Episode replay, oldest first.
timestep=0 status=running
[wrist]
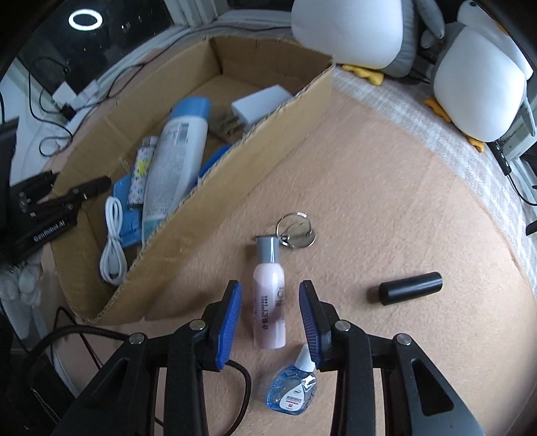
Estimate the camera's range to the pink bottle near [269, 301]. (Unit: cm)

Approx. 12.0 centimetres

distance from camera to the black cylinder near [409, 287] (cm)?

Approx. 11.5 centimetres

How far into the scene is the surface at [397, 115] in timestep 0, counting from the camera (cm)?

Approx. 16.9 centimetres

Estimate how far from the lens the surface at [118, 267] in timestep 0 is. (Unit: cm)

Approx. 13.4 centimetres

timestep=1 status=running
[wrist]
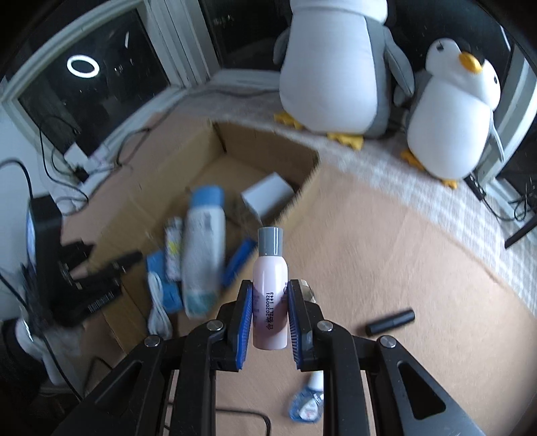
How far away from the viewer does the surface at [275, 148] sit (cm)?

Approx. 22.2 centimetres

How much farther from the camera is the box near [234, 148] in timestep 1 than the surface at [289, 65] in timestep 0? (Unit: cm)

12.7 centimetres

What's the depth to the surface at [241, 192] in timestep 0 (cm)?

Approx. 13.6 centimetres

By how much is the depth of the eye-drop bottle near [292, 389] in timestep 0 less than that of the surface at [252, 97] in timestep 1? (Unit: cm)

26.3 centimetres

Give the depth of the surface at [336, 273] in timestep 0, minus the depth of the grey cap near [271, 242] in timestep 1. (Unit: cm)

2.1 centimetres

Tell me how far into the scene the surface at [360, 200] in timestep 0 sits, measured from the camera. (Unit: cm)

Approx. 14.8 centimetres

